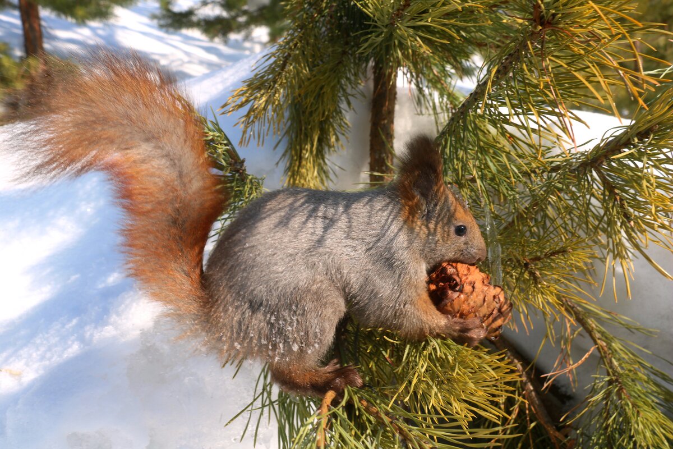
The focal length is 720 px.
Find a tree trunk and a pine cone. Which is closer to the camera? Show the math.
Tree trunk: pixel (383, 122), depth ≈ 65.4 cm
Pine cone: pixel (469, 296), depth ≈ 45.7 cm
Comparison: 45.7 < 65.4
Closer to the camera: pine cone
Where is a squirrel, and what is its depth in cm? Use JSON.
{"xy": [266, 239], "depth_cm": 46.7}
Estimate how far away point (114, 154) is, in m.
0.457
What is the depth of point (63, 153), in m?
0.441
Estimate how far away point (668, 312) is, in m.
0.593
